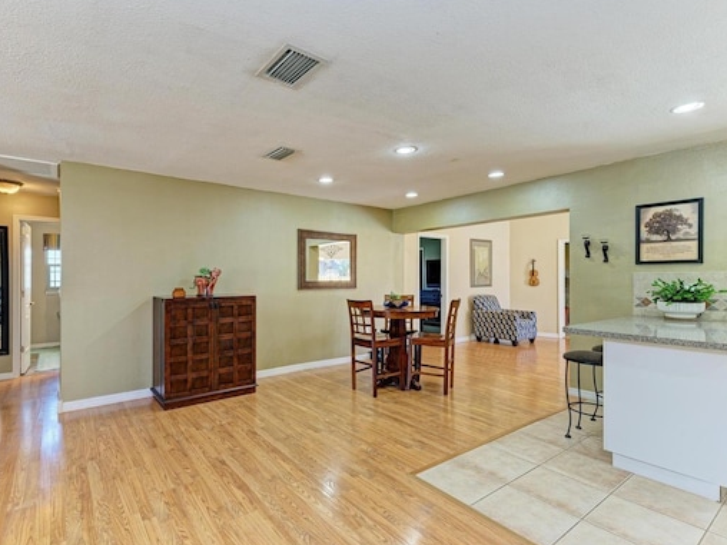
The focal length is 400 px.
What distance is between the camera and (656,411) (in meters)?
2.58

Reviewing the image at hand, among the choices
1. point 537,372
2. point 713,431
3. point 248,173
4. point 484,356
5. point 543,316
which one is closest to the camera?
point 713,431

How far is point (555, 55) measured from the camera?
2099mm

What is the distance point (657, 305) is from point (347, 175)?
3.08 meters

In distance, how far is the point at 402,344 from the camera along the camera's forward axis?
4580 millimetres

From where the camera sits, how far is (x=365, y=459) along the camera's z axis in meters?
2.78

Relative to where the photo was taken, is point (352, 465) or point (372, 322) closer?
point (352, 465)

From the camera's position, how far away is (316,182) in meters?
4.67

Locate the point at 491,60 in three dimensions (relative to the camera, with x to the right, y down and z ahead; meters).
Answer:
(0.65, -1.10, 2.12)

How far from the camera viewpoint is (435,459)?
2.83 metres

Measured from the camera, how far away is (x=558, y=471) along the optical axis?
2732mm

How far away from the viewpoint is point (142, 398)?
402cm

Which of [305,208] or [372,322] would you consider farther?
[305,208]

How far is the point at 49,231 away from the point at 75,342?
4.23m

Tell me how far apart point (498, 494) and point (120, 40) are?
3.14 meters

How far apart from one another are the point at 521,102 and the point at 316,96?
131 centimetres

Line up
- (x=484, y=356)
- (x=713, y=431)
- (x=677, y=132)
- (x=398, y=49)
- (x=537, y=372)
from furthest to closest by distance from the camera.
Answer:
(x=484, y=356) → (x=537, y=372) → (x=677, y=132) → (x=713, y=431) → (x=398, y=49)

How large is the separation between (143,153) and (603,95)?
141 inches

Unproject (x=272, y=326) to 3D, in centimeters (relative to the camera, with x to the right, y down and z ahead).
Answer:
(-122, 72, 516)

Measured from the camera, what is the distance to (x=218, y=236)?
15.3 feet

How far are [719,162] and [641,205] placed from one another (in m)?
0.60

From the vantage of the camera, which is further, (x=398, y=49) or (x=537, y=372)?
(x=537, y=372)

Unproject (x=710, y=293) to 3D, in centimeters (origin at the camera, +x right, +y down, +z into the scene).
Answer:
(269, 17, 337)
